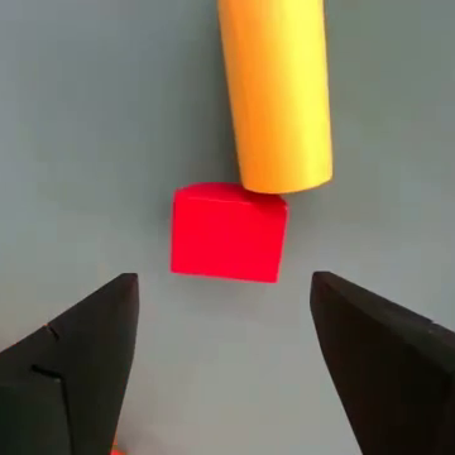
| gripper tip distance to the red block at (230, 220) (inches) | 1.5 |
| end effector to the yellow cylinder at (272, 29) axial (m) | 0.027 |
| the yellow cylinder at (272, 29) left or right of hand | right |
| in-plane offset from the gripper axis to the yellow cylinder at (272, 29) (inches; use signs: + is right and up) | [0.4, 2.6] |
